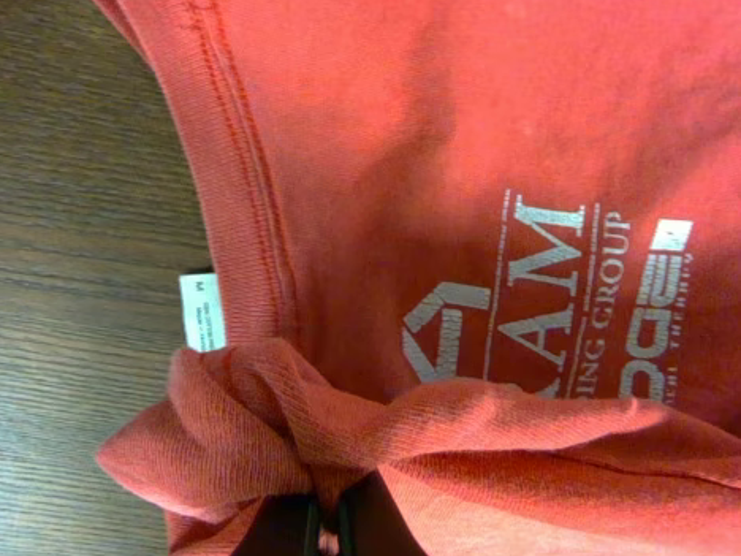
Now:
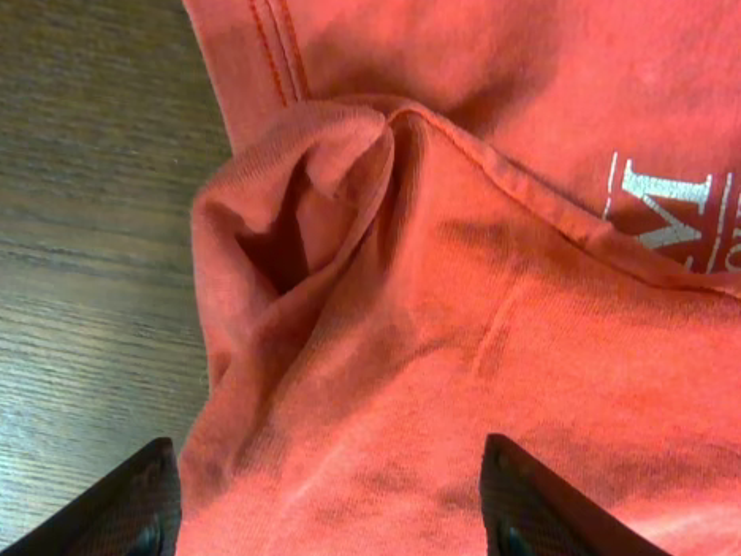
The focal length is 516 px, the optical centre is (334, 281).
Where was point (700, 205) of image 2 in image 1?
[577, 229]
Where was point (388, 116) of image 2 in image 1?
moved
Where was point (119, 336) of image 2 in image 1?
[102, 348]
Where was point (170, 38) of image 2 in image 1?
[146, 101]
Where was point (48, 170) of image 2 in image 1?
[42, 209]
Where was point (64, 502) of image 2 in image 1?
[51, 499]
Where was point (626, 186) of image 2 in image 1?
[517, 215]
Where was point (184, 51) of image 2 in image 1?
[157, 111]
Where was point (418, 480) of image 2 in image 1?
hidden
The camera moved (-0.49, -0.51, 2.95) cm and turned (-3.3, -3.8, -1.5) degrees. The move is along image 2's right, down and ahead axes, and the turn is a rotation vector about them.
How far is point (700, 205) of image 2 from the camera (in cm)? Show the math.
In image 1: (577, 229)
Lens distortion: small
Without the rotation = (577, 229) rotated by (3.3, 3.8, 1.5) degrees = (624, 204)
Shift in x = 624 - 700 = -76 px
Pixels from centre = 624 - 334 = 290 px
Depth = (focal length * move right - pixels from centre * move ahead) / shift = (516 * (-0.49) - 290 * 2.95) / (-76) = (-252.84 - 855.5) / (-76) = -1108.34 / (-76) = 14.6 cm
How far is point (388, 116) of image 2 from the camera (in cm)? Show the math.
In image 1: it moved, so can't triangulate
Depth by eye ~ 11.5 cm
